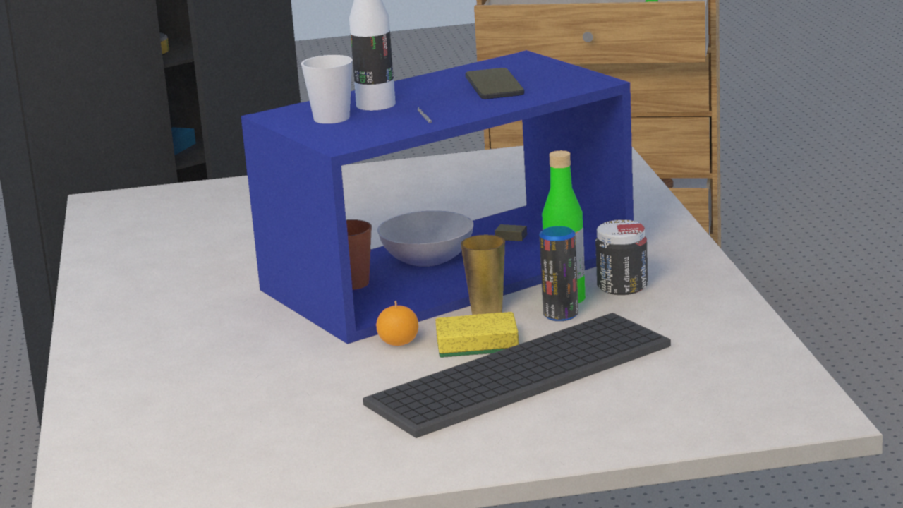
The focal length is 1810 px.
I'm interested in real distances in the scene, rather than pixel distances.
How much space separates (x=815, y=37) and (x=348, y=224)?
4278 mm

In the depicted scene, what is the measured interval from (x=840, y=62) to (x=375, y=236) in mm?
3733

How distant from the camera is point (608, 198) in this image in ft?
9.516

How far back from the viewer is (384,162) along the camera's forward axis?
3432 millimetres

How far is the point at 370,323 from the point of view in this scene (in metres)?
2.669

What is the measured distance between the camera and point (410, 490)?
2.214m

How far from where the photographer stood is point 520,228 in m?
2.959

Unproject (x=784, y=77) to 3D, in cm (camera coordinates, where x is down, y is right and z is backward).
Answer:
(-61.4, 115.9, -628.0)

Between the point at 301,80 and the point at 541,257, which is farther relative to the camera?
the point at 301,80

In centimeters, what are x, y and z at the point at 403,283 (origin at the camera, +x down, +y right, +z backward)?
(4.7, -7.4, -280.7)

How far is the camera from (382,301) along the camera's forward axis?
274.5cm

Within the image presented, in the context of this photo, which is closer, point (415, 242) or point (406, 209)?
point (415, 242)

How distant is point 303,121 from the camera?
2716 millimetres

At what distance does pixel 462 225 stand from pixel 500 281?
0.848 ft

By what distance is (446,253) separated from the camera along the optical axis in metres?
2.836

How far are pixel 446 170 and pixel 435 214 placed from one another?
0.426m

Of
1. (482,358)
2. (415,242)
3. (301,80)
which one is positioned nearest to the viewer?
(482,358)
